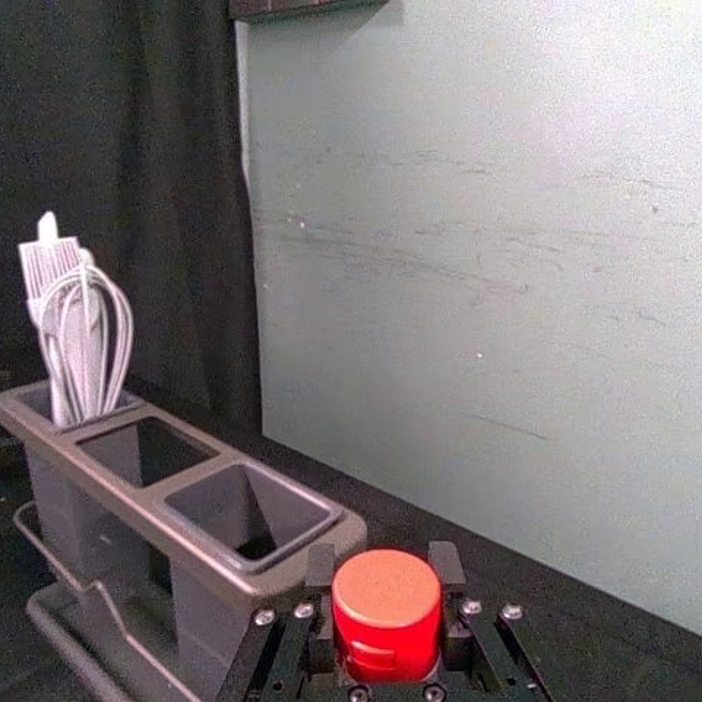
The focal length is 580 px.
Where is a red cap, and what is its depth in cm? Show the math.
Pixel: (386, 612)
Edges: (332, 615), (442, 615)
Apparent span = 442 - 332 = 110 px
Real span ≈ 2.5 cm
Distance from the camera = focal length * real span / apparent span = 580 * 2.5 / 110 = 13.2 cm
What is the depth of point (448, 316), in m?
0.78
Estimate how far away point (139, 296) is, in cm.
91.5
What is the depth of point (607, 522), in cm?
72.0
